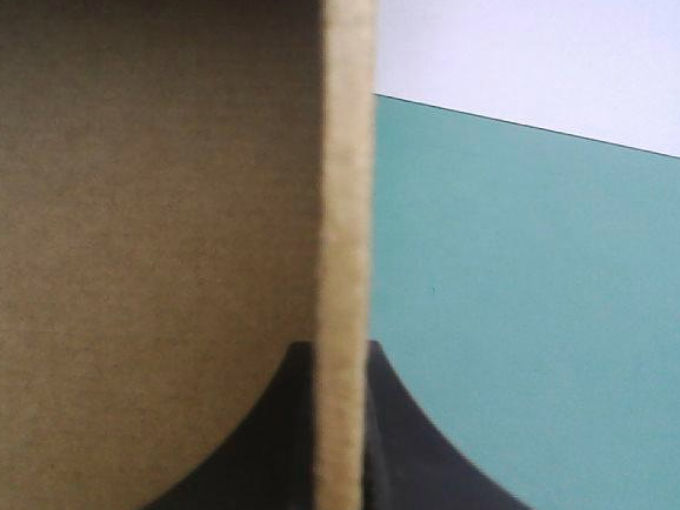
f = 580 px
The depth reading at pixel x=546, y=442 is 19 inches.
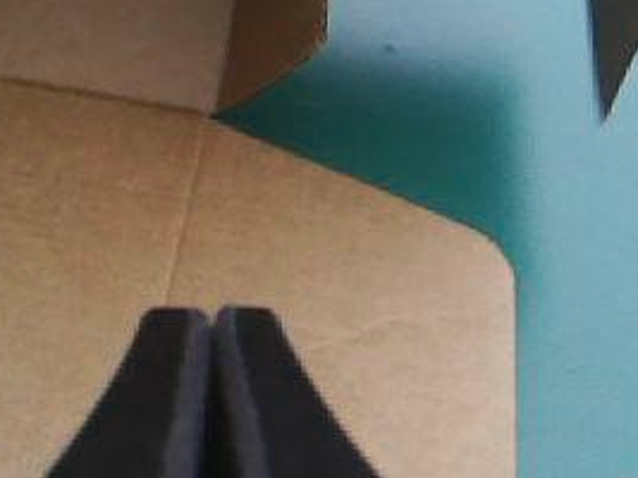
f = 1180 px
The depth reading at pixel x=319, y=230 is 13 inches.
